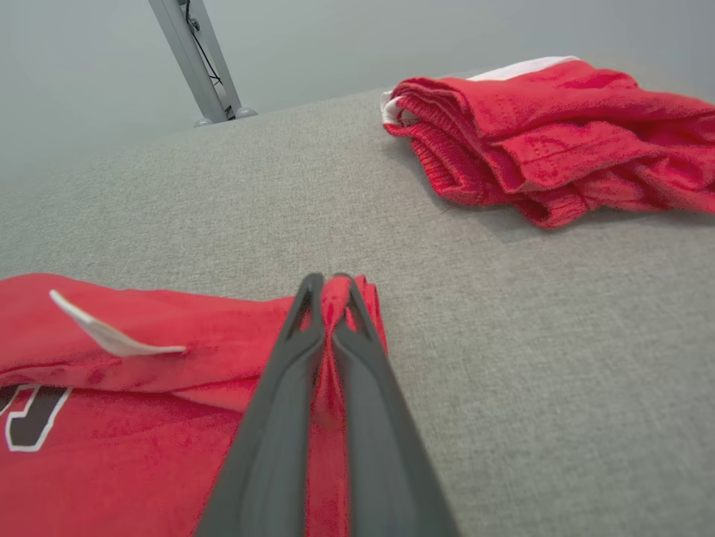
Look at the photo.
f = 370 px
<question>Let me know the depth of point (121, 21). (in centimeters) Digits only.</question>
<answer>49.2</answer>
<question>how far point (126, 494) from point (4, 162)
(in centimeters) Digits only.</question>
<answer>78.9</answer>
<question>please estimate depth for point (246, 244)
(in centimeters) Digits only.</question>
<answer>20.8</answer>
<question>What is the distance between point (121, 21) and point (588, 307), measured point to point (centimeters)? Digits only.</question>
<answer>66.7</answer>
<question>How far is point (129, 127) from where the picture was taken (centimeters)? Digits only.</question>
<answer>60.2</answer>
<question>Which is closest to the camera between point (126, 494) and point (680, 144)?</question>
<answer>point (126, 494)</answer>
